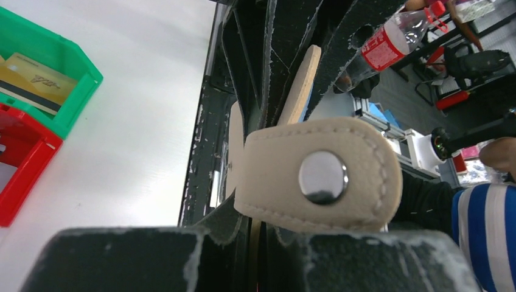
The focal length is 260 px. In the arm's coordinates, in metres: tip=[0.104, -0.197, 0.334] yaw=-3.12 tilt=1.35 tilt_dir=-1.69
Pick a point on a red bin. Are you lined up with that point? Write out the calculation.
Red bin: pixel (31, 142)
Spot straight below the gripper: (149, 235)
Offset right in the image ~ -0.172 m
Offset up in the image ~ 0.109 m
Image right, in the arm's axes = (cos(yaw), sin(yaw)) = (cos(-3.12), sin(-3.12)) = (-1.000, -0.022)
Image up, in the arm's axes = (-sin(yaw), cos(yaw)) = (0.022, -1.000)
Move = offset right * image right + offset up * image up = -0.172 * (-1.000, -0.022) + 0.109 * (0.022, -1.000) = (0.174, -0.105) m
Target = tip + move = (0.104, -0.197) + (0.174, -0.105) = (0.278, -0.302) m
Length of the move = sqrt(0.174**2 + (-0.105)**2) = 0.203 m
Lined up (within 0.02 m)? 0.203 >= 0.02, so no
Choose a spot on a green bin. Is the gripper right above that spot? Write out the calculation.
Green bin: pixel (27, 39)
Spot straight below the gripper: (149, 235)
Offset right in the image ~ -0.207 m
Offset up in the image ~ 0.241 m
Image right, in the arm's axes = (cos(yaw), sin(yaw)) = (cos(-3.12), sin(-3.12)) = (-1.000, -0.022)
Image up, in the arm's axes = (-sin(yaw), cos(yaw)) = (0.022, -1.000)
Move = offset right * image right + offset up * image up = -0.207 * (-1.000, -0.022) + 0.241 * (0.022, -1.000) = (0.212, -0.236) m
Target = tip + move = (0.104, -0.197) + (0.212, -0.236) = (0.316, -0.433) m
Length of the move = sqrt(0.212**2 + (-0.236)**2) = 0.317 m
Lined up (within 0.02 m)? 0.317 >= 0.02, so no
